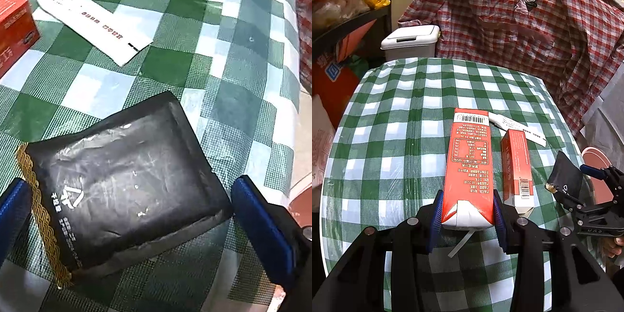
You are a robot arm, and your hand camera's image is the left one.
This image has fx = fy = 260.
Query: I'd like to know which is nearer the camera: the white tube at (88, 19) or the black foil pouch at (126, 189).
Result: The black foil pouch is the nearer one.
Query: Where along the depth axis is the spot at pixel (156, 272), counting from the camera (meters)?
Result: Roughly 0.10 meters from the viewpoint.
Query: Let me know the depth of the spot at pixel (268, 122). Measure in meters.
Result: Roughly 0.13 meters from the viewpoint.
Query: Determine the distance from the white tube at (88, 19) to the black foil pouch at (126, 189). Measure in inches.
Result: Straight line: 4 inches.
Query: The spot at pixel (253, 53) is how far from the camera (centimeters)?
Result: The depth is 15 centimeters.
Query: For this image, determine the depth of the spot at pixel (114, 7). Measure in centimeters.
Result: The camera is 16 centimeters from the spot at pixel (114, 7).
